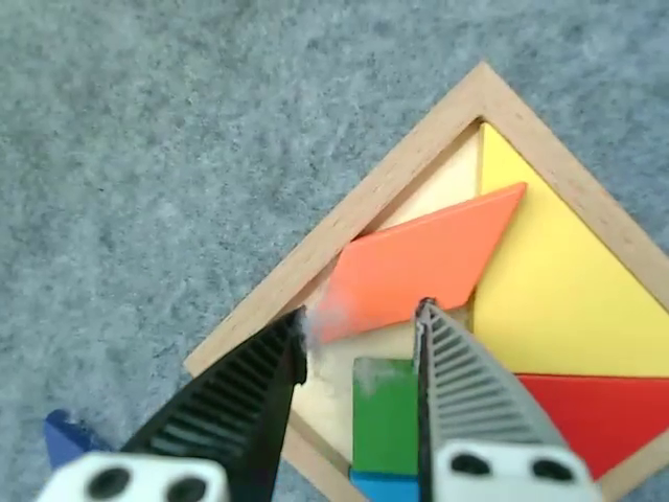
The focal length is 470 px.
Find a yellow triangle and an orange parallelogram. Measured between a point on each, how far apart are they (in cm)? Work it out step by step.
Yellow triangle: pixel (564, 283), depth ≈ 12.5 cm
Orange parallelogram: pixel (418, 267), depth ≈ 12.5 cm
Gap in the image plane ≈ 3.9 cm
Depth gap = 12.5 - 12.5 = 0.0 cm
Total distance = √(gap in the image plane² + depth gap²) = √(3.9² + 0.0²) = 3.9 cm
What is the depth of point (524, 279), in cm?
12.6
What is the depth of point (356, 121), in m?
0.131
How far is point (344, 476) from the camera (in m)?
0.147
